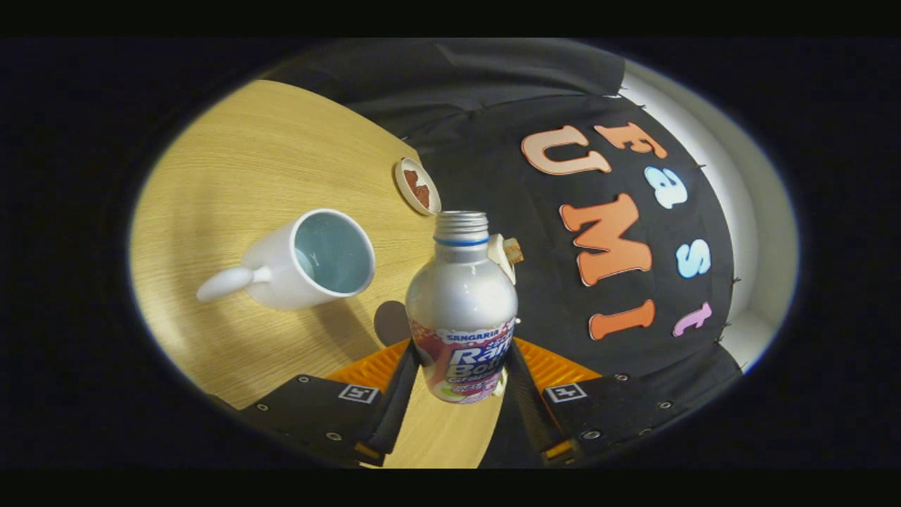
The side of the image the bottle must move toward to reach the white cup is the left.
Pushing the small round coaster located at (418, 186) to the bottle moves it, in depth from the camera, closer
The small round coaster located at (418, 186) is the target; the vertical direction the bottle needs to travel in the image is up.
Measured along the camera's axes, the move that sends the small round coaster located at (418, 186) to where the white cup located at (310, 259) is comes to 3.7 centimeters left, 24.3 centimeters down and 43.4 centimeters back.
